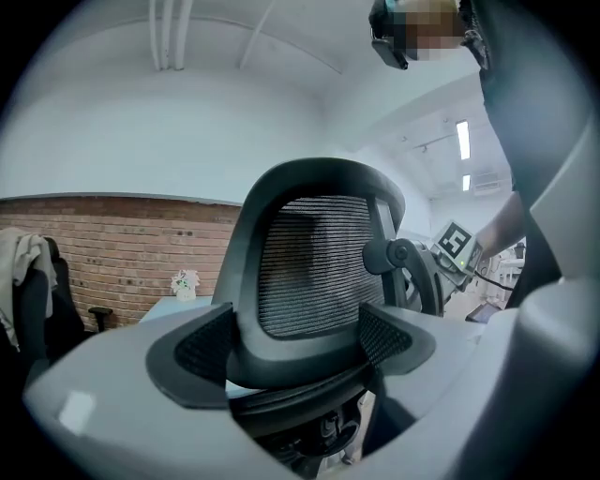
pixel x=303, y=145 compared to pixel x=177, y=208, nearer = pixel x=177, y=208
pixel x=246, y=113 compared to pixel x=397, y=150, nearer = pixel x=246, y=113
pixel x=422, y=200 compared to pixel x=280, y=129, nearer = pixel x=280, y=129
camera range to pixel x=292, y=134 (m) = 1.24
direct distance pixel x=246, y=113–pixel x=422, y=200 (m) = 5.03
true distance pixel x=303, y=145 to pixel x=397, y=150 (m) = 2.39
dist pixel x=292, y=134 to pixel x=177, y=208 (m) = 1.23
